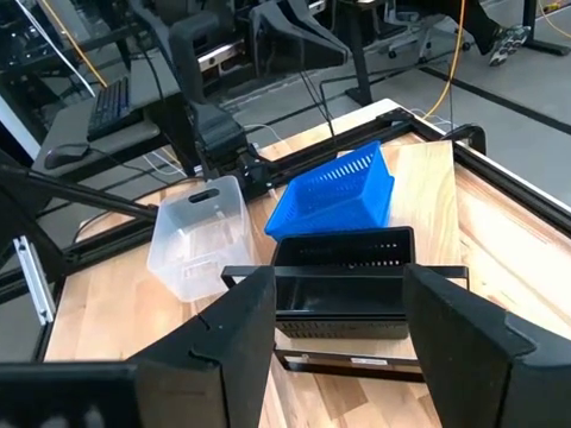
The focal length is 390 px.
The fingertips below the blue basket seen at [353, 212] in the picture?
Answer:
yes
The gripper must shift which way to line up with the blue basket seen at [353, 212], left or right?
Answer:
right
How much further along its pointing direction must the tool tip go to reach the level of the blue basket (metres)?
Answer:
about 0.316 metres
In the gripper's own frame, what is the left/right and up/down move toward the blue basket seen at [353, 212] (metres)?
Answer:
0.040 metres right; 0.096 metres down
